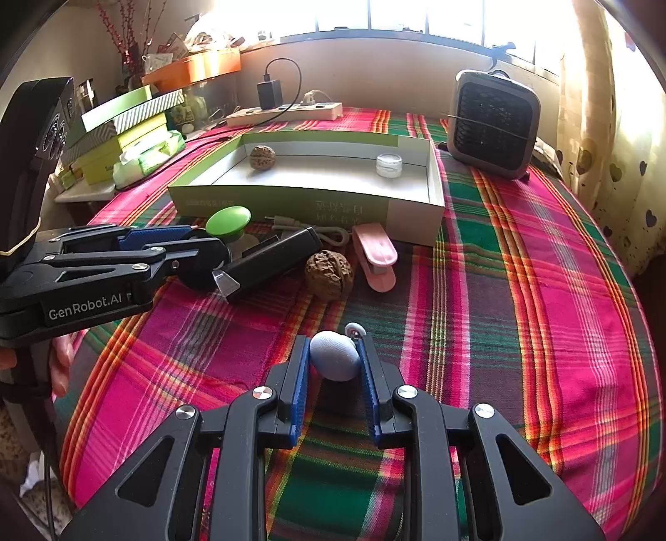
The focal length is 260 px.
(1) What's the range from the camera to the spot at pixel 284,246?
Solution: 5.7 inches
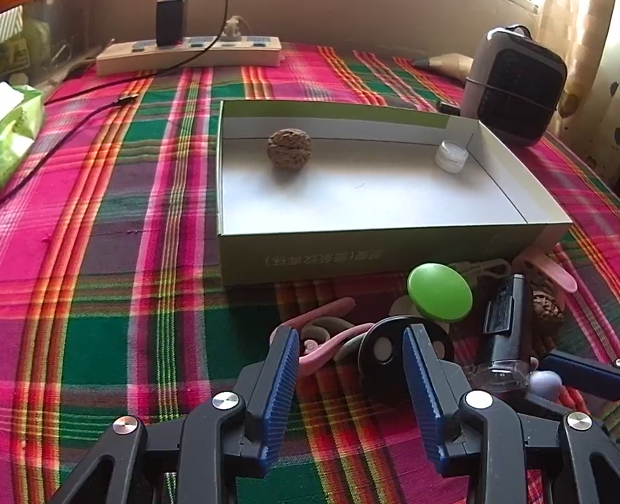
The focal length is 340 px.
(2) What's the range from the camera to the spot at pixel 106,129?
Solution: 10.1 inches
